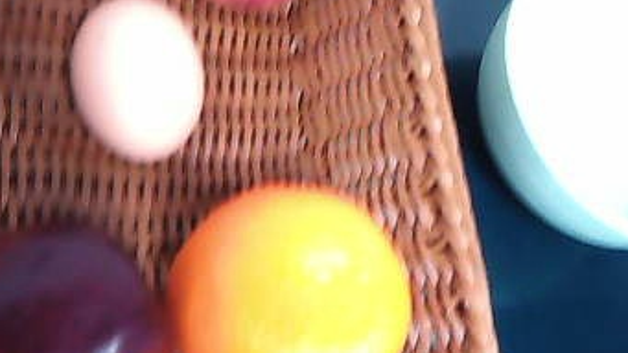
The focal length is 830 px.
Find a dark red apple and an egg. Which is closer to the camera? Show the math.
Dark red apple: pixel (24, 330), depth ≈ 20.9 cm
Egg: pixel (135, 54), depth ≈ 27.1 cm
Depths: 20.9 < 27.1
Closer: dark red apple
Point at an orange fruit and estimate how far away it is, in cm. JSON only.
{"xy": [286, 293], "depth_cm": 24.3}
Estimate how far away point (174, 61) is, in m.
0.28
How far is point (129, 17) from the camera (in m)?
0.28
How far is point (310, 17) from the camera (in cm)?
34.6
